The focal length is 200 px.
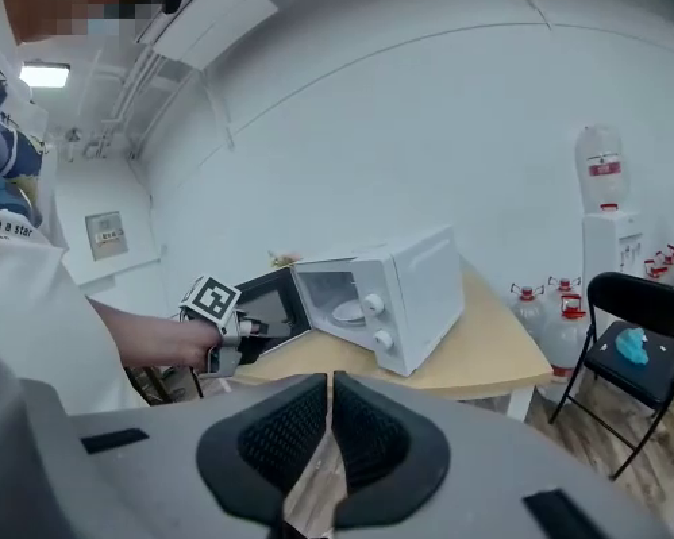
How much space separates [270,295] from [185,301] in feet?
1.267

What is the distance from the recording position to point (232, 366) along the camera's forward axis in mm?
285

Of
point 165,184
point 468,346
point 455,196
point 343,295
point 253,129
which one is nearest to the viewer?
point 468,346

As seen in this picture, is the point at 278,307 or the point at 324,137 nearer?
the point at 278,307

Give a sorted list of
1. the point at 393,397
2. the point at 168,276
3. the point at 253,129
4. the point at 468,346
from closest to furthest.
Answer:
the point at 393,397, the point at 468,346, the point at 253,129, the point at 168,276

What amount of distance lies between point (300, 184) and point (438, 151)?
2.947ft

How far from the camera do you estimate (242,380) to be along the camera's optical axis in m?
0.548

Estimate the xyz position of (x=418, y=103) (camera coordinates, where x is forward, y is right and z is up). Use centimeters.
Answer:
(96.8, 48.2, 97.8)

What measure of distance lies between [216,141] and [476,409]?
2252 millimetres

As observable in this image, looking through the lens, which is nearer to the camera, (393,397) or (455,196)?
(393,397)

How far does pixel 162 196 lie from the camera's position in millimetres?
2014

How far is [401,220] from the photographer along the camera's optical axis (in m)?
1.166

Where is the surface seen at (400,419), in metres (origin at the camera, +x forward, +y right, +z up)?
(0.064, 0.024, -0.055)

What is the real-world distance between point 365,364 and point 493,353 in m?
0.284

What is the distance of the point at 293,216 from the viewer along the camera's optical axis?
1418mm

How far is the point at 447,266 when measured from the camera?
445mm

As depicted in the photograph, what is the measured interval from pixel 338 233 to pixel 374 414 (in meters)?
1.286

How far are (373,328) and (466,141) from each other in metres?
1.194

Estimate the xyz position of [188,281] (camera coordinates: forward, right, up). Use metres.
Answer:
(2.075, -1.742, -0.141)

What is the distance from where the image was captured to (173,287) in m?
2.244

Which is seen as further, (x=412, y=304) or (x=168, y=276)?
(x=168, y=276)

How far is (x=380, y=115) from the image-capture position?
1063 millimetres

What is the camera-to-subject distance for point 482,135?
889 millimetres
